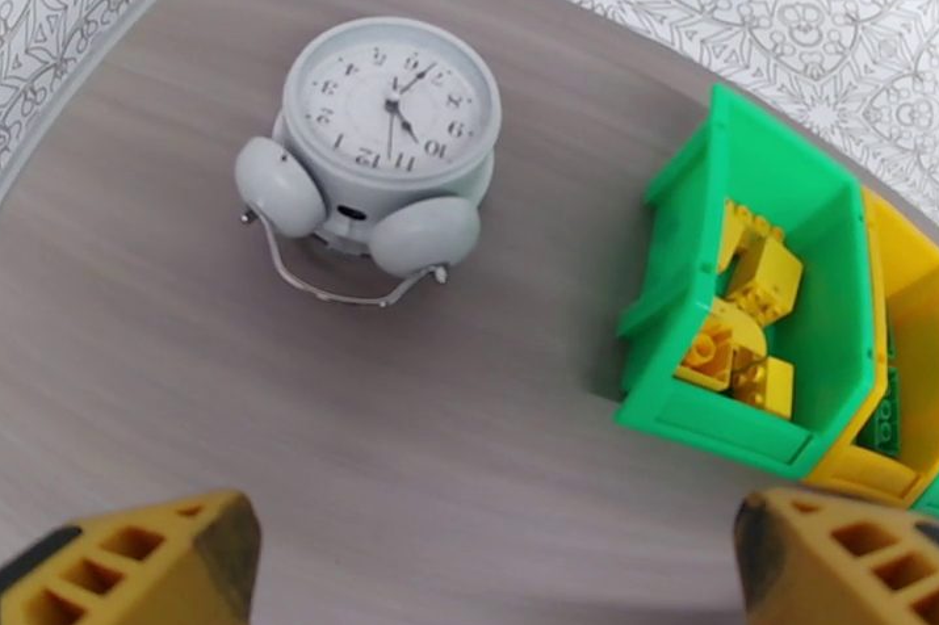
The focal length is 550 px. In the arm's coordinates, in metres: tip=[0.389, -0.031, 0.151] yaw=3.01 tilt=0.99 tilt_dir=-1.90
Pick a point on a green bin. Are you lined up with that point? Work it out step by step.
Green bin: at (750, 411)
Going straight down, the gripper lands at: (393, 529)
Gap right in the picture ≈ 0.153 m
Gap up in the picture ≈ 0.047 m
Picture right, in the arm's axes = (cos(yaw), sin(yaw)) = (cos(3.01), sin(3.01)) = (-0.991, 0.131)
Picture up, in the arm's axes = (-sin(yaw), cos(yaw)) = (-0.131, -0.991)
Move = gap right · picture right + gap up · picture up = 0.153 · (-0.991, 0.131) + 0.047 · (-0.131, -0.991) = (-0.158, -0.027) m
Goal = tip + move = (0.389, -0.031) + (-0.158, -0.027) = (0.231, -0.058) m
Distance to move = √((-0.158)² + (-0.027)²) = 0.160 m
Lined up (within 0.02 m)? 0.160 ≥ 0.02, so no
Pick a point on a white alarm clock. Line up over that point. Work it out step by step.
White alarm clock: at (382, 149)
Going straight down, the gripper lands at: (393, 529)
Gap right in the picture ≈ -0.021 m
Gap up in the picture ≈ 0.155 m
Picture right, in the arm's axes = (cos(yaw), sin(yaw)) = (cos(3.01), sin(3.01)) = (-0.991, 0.131)
Picture up, in the arm's axes = (-sin(yaw), cos(yaw)) = (-0.131, -0.991)
Move = gap right · picture right + gap up · picture up = -0.021 · (-0.991, 0.131) + 0.155 · (-0.131, -0.991) = (0.001, -0.156) m
Goal = tip + move = (0.389, -0.031) + (0.001, -0.156) = (0.390, -0.187) m
Distance to move = √(0.001² + (-0.156)²) = 0.156 m
Lined up before the move (within 0.02 m)? 0.156 ≥ 0.02, so no
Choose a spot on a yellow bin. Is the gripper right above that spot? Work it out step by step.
Yellow bin: at (914, 332)
Going straight down, the gripper lands at: (393, 529)
Gap right in the picture ≈ 0.350 m
Gap up in the picture ≈ 0.097 m
Picture right, in the arm's axes = (cos(yaw), sin(yaw)) = (cos(3.01), sin(3.01)) = (-0.991, 0.131)
Picture up, in the arm's axes = (-sin(yaw), cos(yaw)) = (-0.131, -0.991)
Move = gap right · picture right + gap up · picture up = 0.350 · (-0.991, 0.131) + 0.097 · (-0.131, -0.991) = (-0.360, -0.050) m
Goal = tip + move = (0.389, -0.031) + (-0.360, -0.050) = (0.029, -0.081) m
Distance to move = √((-0.360)² + (-0.050)²) = 0.363 m
Lined up (within 0.02 m)? 0.363 ≥ 0.02, so no
